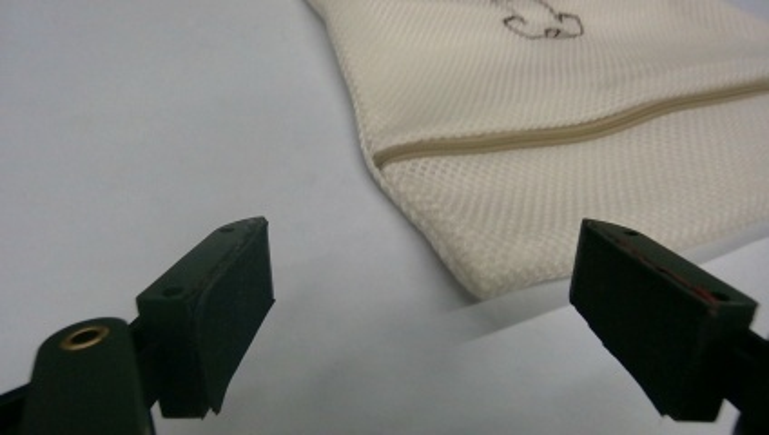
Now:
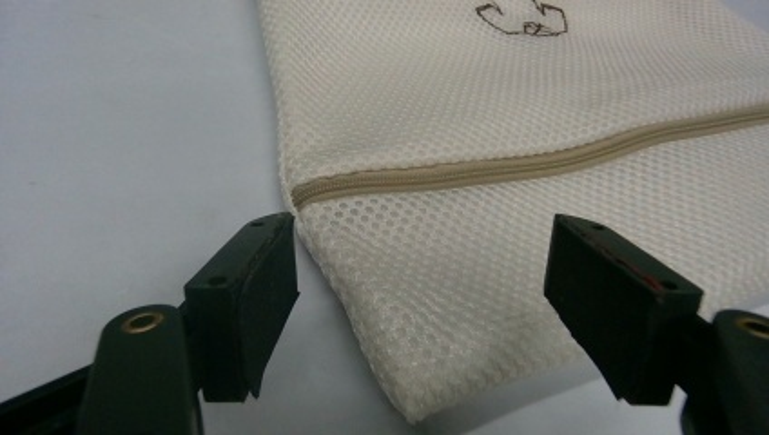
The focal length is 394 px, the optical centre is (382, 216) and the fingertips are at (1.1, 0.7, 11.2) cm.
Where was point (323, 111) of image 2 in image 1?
[390, 100]
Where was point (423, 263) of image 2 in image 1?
[481, 201]
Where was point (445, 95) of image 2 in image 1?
[485, 85]
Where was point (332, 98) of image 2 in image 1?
[396, 90]
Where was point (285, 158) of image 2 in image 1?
[365, 134]
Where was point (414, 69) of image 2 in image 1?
[457, 68]
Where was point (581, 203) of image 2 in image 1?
[605, 161]
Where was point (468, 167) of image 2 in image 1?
[509, 136]
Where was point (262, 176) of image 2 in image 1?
[347, 149]
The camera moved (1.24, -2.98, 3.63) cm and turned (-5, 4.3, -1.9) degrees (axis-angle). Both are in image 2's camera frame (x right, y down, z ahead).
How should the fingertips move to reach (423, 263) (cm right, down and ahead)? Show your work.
Match in image 1: (481, 201)
Lens distortion: small
With the camera's turn undone = (481, 201) rotated by (5, -4.3, 1.9) degrees = (452, 170)
Shift in y = 170 − 263 = -93 px
Pixels from centre = 170 − 216 = -46 px
Depth = (focal length × move down − pixels from centre × move ahead) / shift = (394 × (-2.98) − (-46) × 3.63) / (-93) = (-1174.12 − (-166.98)) / (-93) = -1007.14 / (-93) = 10.8 cm
Right of the camera = (x − centre x) × depth / focal length = (423 − 382) × 10.8 / 394 = 1.1 cm
Down from the camera = (y − centre y) × depth / focal length = (263 − 216) × 10.8 / 394 = 1.3 cm
From the fingertips = (right, down, depth) − fingertips = (1.1, 1.3, 10.8) − (1.1, 0.7, 11.2) = (0.0, 0.6, -0.4) cm
Between the fingers? yes
